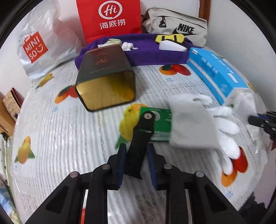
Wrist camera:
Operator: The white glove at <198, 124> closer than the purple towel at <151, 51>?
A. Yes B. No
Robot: A. Yes
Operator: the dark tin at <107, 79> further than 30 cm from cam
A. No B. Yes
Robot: A. No
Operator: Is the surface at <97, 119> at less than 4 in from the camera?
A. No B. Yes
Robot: A. No
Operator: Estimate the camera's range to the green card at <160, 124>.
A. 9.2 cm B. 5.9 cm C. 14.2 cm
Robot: C. 14.2 cm
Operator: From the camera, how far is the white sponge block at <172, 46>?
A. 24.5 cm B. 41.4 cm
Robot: A. 24.5 cm
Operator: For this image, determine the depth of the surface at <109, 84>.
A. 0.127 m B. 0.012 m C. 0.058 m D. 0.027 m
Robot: A. 0.127 m
